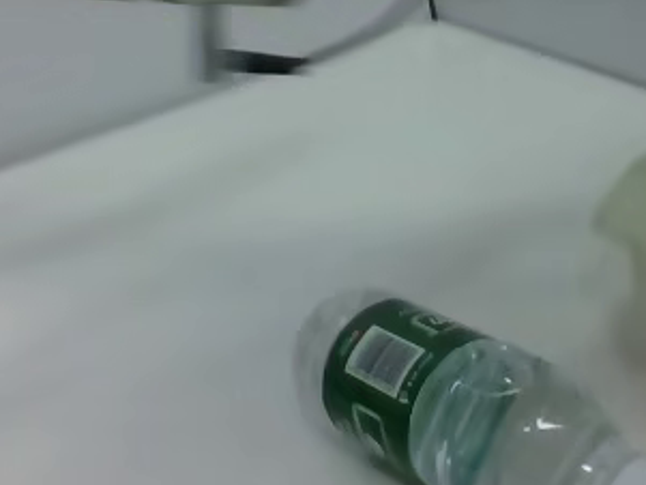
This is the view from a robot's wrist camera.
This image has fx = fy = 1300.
How far from the camera would you say the point at (589, 192) is? Roughly is fine.
693 mm
How far from the camera would you say the point at (106, 217) is? Roughly is fine.
802 mm
How far from the camera would you say the point at (172, 194) is? Roughly is fine.
813 mm
How far from the camera would you say the point at (162, 277) is? Roughly is fine.
712 mm
How far from the camera would you say the point at (589, 149) is? Roughly is fine.
744 mm
How far from the camera would you say the point at (434, 376) is? Roughly is fine.
464 mm
Checking: how far is the point at (548, 99) from my camera right now? Roughly is fine.
826 mm
